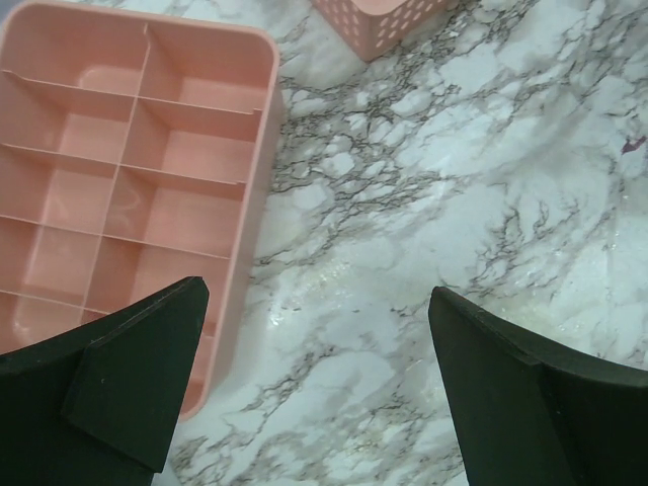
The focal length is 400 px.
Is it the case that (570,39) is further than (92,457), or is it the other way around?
(570,39)

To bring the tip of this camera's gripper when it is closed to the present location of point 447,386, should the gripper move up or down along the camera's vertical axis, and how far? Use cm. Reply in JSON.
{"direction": "down", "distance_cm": 2.5}

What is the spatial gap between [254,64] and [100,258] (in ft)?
0.688

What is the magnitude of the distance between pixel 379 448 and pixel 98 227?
1.105 feet

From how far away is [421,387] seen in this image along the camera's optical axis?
0.352m

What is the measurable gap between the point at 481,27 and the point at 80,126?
41.0 cm

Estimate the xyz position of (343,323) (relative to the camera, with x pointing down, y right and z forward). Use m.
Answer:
(0.069, 0.016, 0.363)

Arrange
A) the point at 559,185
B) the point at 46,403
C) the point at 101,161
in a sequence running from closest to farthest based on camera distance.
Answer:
1. the point at 46,403
2. the point at 101,161
3. the point at 559,185

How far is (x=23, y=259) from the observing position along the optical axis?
371 mm

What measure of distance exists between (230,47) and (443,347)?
31.1cm

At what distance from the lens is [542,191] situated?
366mm

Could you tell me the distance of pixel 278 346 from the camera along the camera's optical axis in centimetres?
36.4

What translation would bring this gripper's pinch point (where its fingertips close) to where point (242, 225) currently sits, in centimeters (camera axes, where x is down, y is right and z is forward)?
(-3.5, -5.6, 14.3)

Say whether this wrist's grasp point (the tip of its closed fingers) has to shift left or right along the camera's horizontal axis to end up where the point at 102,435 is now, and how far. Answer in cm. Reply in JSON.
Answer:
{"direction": "left", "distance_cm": 4.2}

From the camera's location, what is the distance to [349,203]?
0.376 metres

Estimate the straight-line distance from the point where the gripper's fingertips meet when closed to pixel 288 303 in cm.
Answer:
22.4

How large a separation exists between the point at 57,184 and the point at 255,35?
0.819ft

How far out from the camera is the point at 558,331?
35.1cm

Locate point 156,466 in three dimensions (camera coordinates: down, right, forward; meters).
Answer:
(0.062, -0.048, 0.111)

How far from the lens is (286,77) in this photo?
15.58 inches

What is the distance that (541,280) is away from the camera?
357 mm

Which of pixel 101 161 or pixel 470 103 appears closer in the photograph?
pixel 101 161

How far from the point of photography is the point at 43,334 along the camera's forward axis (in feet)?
1.213

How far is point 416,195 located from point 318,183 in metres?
0.094

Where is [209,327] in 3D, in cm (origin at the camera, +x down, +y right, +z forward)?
(7.4, -11.0, 36.9)

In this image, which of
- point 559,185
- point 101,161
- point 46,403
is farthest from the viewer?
point 559,185
